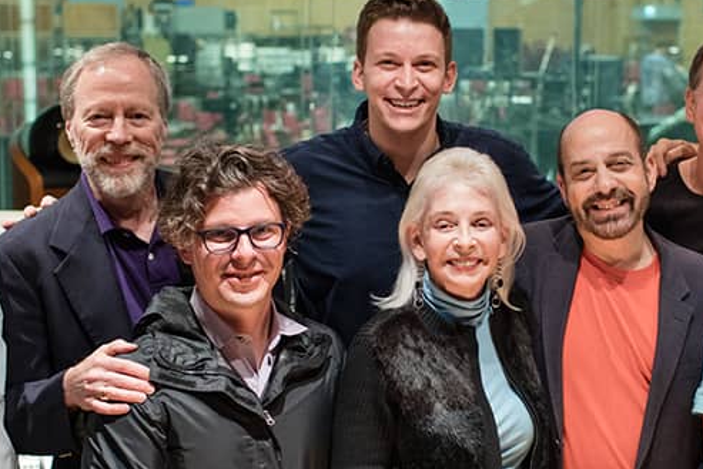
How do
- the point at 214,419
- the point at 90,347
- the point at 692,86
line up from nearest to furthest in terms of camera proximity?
1. the point at 214,419
2. the point at 90,347
3. the point at 692,86

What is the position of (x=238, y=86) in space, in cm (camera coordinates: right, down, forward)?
(-60, -79, 665)

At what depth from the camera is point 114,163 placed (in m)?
2.69

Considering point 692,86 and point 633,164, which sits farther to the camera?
point 692,86

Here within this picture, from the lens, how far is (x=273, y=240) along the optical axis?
230 centimetres

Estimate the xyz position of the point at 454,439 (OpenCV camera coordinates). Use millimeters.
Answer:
(195, 392, 2332)

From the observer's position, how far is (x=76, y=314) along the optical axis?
258 centimetres

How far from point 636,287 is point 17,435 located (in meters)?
1.28

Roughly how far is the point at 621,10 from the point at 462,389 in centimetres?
483

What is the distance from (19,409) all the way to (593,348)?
115 centimetres

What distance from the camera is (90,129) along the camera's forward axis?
2706 millimetres

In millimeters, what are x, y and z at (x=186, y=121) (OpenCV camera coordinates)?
(-869, -593, 6612)

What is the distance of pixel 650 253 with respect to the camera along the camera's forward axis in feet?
8.59

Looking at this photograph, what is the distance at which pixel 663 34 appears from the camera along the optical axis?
266 inches

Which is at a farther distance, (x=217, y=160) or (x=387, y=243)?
(x=387, y=243)

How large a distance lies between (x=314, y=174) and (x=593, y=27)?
4.02 meters

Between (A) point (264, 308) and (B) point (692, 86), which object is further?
(B) point (692, 86)

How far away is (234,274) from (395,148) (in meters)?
0.93

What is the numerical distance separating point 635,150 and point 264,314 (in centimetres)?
87

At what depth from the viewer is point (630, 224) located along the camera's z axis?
2.55 metres

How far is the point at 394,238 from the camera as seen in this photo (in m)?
2.98

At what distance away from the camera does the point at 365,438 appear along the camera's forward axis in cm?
232

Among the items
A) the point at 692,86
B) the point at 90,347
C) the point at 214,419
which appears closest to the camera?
the point at 214,419
